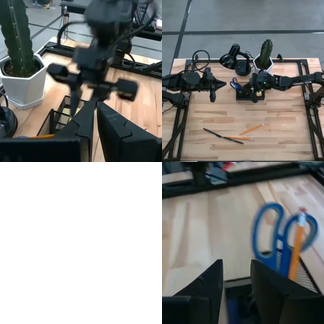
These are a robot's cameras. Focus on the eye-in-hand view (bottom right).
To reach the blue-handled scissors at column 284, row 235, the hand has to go right.
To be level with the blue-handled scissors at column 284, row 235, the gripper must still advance 6.9cm.
